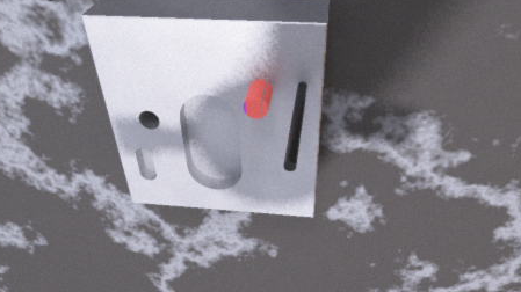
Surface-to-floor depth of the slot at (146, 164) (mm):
7 mm
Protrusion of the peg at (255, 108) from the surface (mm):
14 mm
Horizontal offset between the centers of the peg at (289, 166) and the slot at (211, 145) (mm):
53 mm
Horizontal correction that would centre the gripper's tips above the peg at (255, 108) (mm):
22 mm
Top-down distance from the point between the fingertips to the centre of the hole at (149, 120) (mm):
57 mm
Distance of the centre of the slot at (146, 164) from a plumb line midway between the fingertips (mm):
67 mm
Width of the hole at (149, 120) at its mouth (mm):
10 mm
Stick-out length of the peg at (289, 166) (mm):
54 mm
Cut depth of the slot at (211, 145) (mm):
8 mm
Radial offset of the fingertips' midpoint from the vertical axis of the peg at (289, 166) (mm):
27 mm
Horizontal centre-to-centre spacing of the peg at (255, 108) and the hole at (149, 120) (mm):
55 mm
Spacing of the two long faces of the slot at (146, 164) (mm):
9 mm
